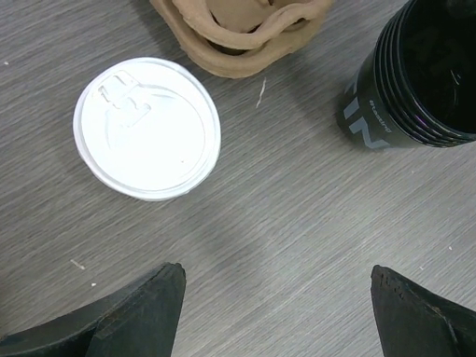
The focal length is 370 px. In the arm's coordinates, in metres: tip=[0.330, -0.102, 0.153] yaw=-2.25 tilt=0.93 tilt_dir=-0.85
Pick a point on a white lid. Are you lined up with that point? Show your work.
White lid: at (147, 134)
Going straight down, the gripper lands at: (238, 254)
Offset right in the image ≈ -0.061 m
Offset up in the image ≈ 0.078 m
Image right, in the arm's axes = (cos(yaw), sin(yaw)) = (cos(-2.25), sin(-2.25)) = (-0.628, -0.778)
Image up, in the arm's axes = (-sin(yaw), cos(yaw)) = (0.778, -0.628)
Move = offset right · image right + offset up · image up = -0.061 · (-0.628, -0.778) + 0.078 · (0.778, -0.628) = (0.099, -0.002) m
Target = tip + move = (0.330, -0.102) + (0.099, -0.002) = (0.429, -0.104) m
Length of the move = √(0.099² + (-0.002)²) = 0.099 m
Lined up (within 0.02 m)? 0.099 ≥ 0.02, so no
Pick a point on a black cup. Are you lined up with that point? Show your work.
Black cup: at (444, 81)
Going straight down, the gripper lands at: (238, 254)
Offset right in the image ≈ 0.132 m
Offset up in the image ≈ 0.120 m
Image right, in the arm's axes = (cos(yaw), sin(yaw)) = (cos(-2.25), sin(-2.25)) = (-0.628, -0.778)
Image up, in the arm's axes = (-sin(yaw), cos(yaw)) = (0.778, -0.628)
Move = offset right · image right + offset up · image up = 0.132 · (-0.628, -0.778) + 0.120 · (0.778, -0.628) = (0.010, -0.178) m
Target = tip + move = (0.330, -0.102) + (0.010, -0.178) = (0.340, -0.280) m
Length of the move = √(0.010² + (-0.178)²) = 0.178 m
Lined up (within 0.02 m)? 0.178 ≥ 0.02, so no
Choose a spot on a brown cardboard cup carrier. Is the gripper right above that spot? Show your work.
Brown cardboard cup carrier: at (232, 37)
Going straight down, the gripper lands at: (238, 254)
Offset right in the image ≈ -0.012 m
Offset up in the image ≈ 0.125 m
Image right, in the arm's axes = (cos(yaw), sin(yaw)) = (cos(-2.25), sin(-2.25)) = (-0.628, -0.778)
Image up, in the arm's axes = (-sin(yaw), cos(yaw)) = (0.778, -0.628)
Move = offset right · image right + offset up · image up = -0.012 · (-0.628, -0.778) + 0.125 · (0.778, -0.628) = (0.105, -0.069) m
Target = tip + move = (0.330, -0.102) + (0.105, -0.069) = (0.435, -0.171) m
Length of the move = √(0.105² + (-0.069)²) = 0.126 m
Lined up (within 0.02 m)? 0.126 ≥ 0.02, so no
